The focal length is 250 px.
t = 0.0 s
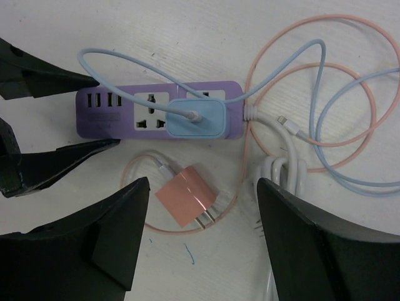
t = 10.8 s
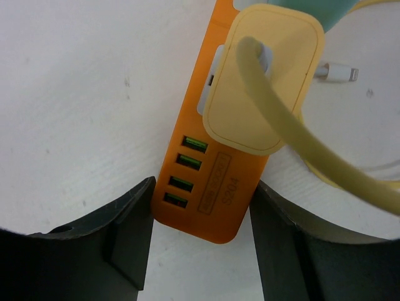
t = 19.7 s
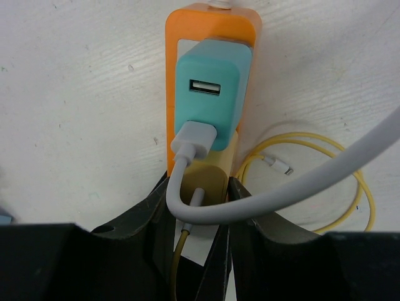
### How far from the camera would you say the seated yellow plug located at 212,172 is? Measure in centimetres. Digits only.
12.4

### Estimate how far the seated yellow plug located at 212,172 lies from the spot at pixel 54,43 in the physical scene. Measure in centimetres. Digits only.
18.6

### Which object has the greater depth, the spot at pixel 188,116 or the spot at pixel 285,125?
spot at pixel 285,125

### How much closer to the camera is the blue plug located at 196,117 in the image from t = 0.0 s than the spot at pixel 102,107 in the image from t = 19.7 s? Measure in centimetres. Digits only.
5.7

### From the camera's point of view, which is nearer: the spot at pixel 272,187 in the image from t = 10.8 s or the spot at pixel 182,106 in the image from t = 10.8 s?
spot at pixel 182,106 in the image from t = 10.8 s

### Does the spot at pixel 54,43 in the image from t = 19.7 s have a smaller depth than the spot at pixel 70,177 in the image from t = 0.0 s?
yes

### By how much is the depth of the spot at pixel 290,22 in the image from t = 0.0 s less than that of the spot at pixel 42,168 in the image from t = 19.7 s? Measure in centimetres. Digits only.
5.1

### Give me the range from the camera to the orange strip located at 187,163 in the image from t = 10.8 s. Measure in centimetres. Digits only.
11.8

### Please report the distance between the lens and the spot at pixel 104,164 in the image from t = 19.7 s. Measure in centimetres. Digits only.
24.9

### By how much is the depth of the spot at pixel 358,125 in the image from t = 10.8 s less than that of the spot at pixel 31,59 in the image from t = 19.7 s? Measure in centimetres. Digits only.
7.6

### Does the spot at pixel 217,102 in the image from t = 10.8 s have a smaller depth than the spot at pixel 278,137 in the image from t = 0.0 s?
yes

